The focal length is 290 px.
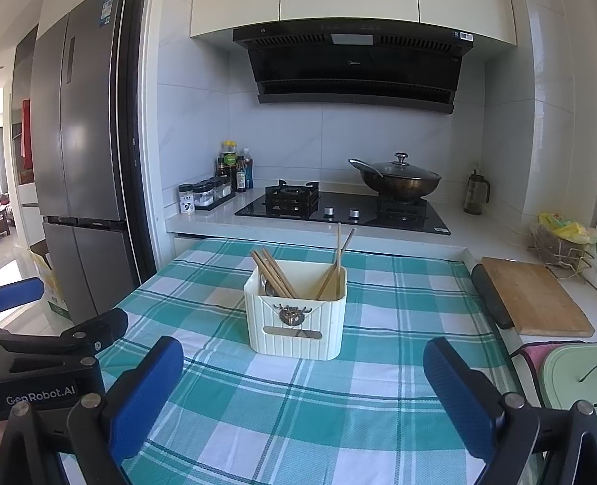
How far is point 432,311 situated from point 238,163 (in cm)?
108.7

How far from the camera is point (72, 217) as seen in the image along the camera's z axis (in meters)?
1.079

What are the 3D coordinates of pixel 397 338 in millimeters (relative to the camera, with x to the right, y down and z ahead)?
(188, 181, 510)

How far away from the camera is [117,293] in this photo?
1146 millimetres

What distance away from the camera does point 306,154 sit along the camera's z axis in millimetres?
1366

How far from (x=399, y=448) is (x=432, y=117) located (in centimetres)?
130.0

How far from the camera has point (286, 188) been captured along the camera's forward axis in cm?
118.3

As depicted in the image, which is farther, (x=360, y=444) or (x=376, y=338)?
(x=376, y=338)

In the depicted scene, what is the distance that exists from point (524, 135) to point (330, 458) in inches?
41.71

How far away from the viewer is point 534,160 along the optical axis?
69.1cm

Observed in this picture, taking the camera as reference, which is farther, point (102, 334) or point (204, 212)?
point (204, 212)

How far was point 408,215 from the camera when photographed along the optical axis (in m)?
1.002

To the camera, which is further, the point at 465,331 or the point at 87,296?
the point at 87,296

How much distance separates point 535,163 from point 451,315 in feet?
2.026

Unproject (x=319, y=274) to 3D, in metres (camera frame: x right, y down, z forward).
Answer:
(0.039, 0.060, 0.539)

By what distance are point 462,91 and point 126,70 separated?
4.527 feet

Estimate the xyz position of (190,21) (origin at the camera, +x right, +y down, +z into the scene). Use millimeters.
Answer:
(-441, -905, 877)

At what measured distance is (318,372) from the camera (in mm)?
442

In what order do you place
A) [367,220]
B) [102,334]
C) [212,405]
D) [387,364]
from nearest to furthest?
[102,334] → [212,405] → [387,364] → [367,220]

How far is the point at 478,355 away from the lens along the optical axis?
44.2 centimetres

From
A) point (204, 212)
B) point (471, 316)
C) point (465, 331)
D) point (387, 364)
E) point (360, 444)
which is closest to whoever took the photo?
point (360, 444)

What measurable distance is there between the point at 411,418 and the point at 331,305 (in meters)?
0.211

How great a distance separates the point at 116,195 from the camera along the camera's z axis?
0.948m
